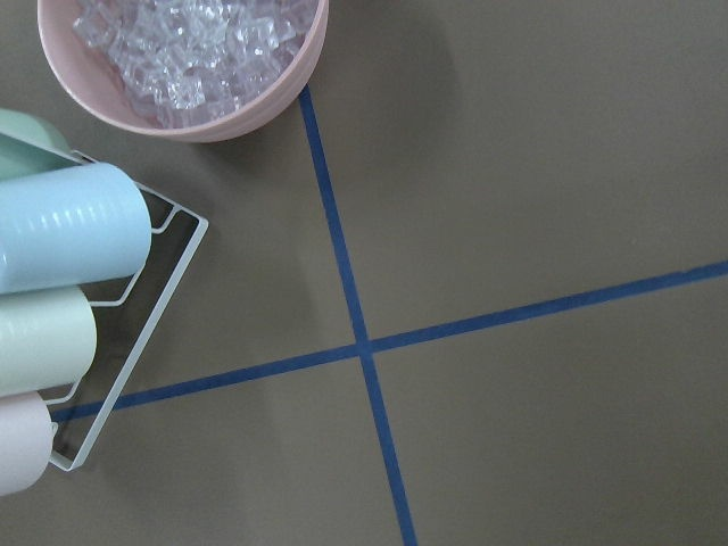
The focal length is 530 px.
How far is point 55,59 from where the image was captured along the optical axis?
0.347 metres

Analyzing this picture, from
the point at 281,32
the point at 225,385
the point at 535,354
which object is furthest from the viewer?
the point at 225,385

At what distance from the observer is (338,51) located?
16.50 inches

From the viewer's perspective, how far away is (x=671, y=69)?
0.384 meters

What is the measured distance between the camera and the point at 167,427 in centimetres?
41.7

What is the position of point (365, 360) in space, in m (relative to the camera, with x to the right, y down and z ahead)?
(0.001, 0.063, 0.400)

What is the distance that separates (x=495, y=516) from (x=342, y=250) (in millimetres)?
224

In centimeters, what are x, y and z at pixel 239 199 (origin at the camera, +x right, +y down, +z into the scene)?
(-10.0, -6.1, 42.2)

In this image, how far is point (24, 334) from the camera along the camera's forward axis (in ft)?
0.984

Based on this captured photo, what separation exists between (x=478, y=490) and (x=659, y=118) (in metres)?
0.299

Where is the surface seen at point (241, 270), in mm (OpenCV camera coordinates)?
(-97, -5, 418)

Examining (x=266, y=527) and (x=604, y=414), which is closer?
(x=604, y=414)

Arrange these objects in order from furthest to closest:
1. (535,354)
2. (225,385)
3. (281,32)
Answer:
(225,385) > (535,354) > (281,32)

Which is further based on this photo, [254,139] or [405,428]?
[254,139]

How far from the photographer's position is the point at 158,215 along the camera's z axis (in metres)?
0.426

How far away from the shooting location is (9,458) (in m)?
0.312

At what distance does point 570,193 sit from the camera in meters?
0.387

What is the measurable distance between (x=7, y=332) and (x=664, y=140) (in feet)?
1.455

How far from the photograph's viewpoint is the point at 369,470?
15.50 inches

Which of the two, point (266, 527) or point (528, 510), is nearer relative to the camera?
point (528, 510)

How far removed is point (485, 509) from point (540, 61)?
0.332 m

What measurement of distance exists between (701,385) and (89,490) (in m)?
0.468

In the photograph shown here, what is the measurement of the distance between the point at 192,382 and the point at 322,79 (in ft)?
0.856
